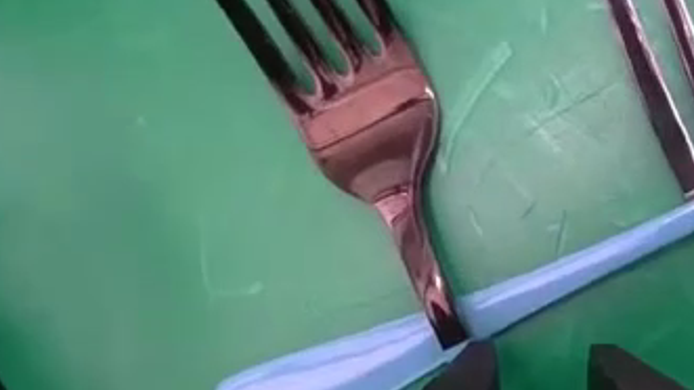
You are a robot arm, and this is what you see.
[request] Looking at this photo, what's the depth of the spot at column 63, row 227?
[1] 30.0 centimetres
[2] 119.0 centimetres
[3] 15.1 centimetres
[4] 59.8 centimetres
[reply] [3]
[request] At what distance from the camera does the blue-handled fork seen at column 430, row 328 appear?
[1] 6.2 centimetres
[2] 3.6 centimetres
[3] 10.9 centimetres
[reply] [3]
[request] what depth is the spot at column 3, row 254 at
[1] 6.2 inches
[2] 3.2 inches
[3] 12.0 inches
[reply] [1]
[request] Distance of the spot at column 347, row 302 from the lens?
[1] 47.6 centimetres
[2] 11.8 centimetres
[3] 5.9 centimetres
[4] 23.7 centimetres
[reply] [2]
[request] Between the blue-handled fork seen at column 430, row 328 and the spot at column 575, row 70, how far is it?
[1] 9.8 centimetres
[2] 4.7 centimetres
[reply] [2]
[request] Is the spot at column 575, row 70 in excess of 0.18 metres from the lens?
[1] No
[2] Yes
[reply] [1]
